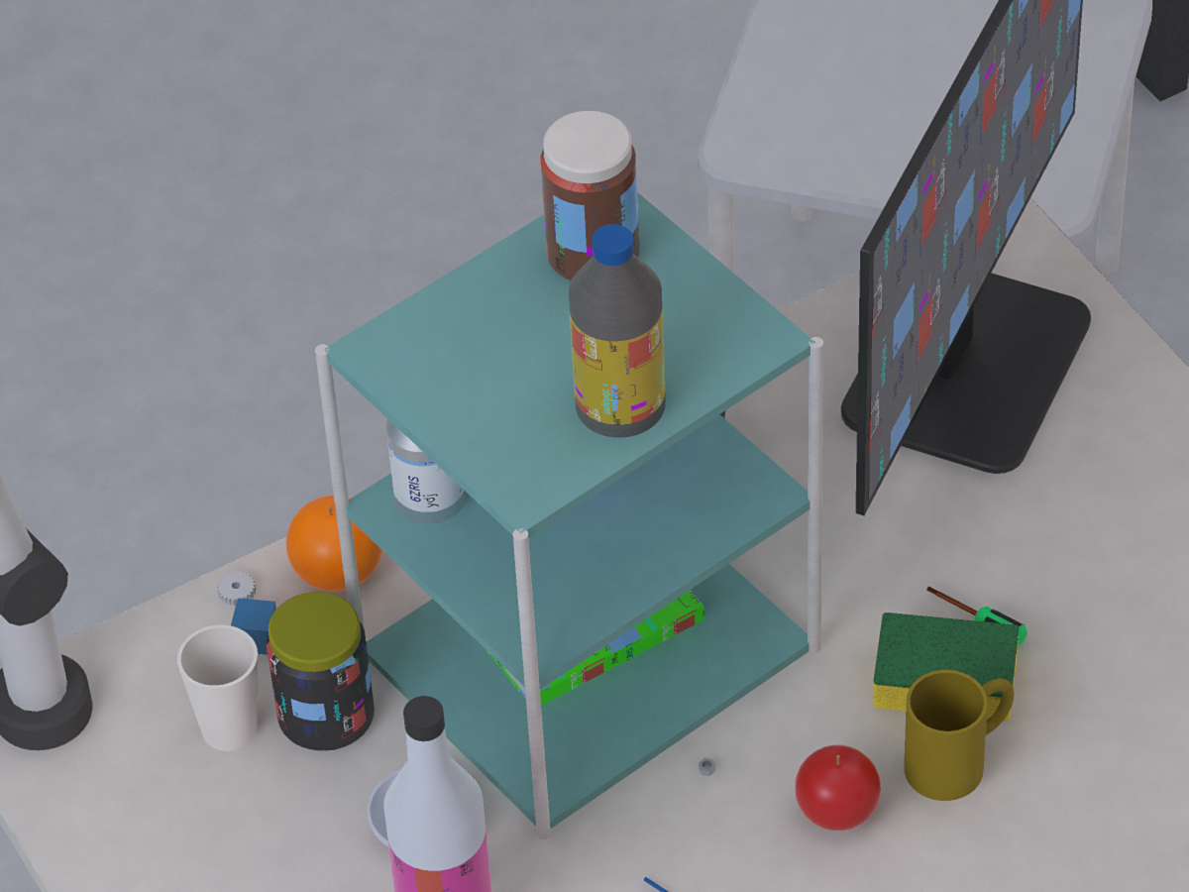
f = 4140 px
estimated depth of the spot at pixel [580, 579]: 3.3 m
camera depth of the spot at pixel [506, 154]: 5.2 m
the gear at [233, 583] z distance from camera: 3.5 m
the bottle at [435, 813] depth value: 3.1 m
the bottle at [435, 813] / the jar at [587, 185] distance: 0.5 m
d(the gear at [233, 583], the spot at pixel [506, 154]): 1.7 m
